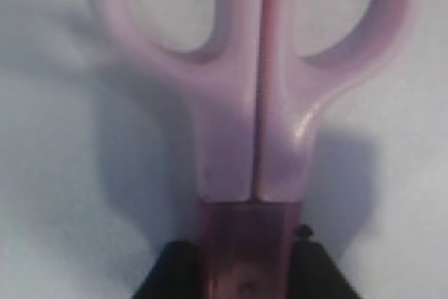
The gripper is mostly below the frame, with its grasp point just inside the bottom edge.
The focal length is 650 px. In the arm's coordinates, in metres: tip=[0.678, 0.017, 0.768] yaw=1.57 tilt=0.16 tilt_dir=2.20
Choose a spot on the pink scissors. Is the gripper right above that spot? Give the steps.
Pink scissors: pixel (251, 56)
Where the gripper would land: (244, 291)
Gap right in the picture ≈ 0.000 m
Gap up in the picture ≈ 0.044 m
Picture right, in the arm's axes = (cos(yaw), sin(yaw)) = (cos(1.57), sin(1.57)) = (0.001, 1.000)
Picture up, in the arm's axes = (-sin(yaw), cos(yaw)) = (-1.000, 0.001)
Move = gap right * picture right + gap up * picture up = 0.000 * (0.001, 1.000) + 0.044 * (-1.000, 0.001) = (-0.044, 0.000) m
Goal = tip + move = (0.678, 0.017) + (-0.044, 0.000) = (0.634, 0.017) m
Distance to move = sqrt((-0.044)^2 + 0.000^2) = 0.044 m
Lined up (within 0.02 m)? 0.044 >= 0.02, so no
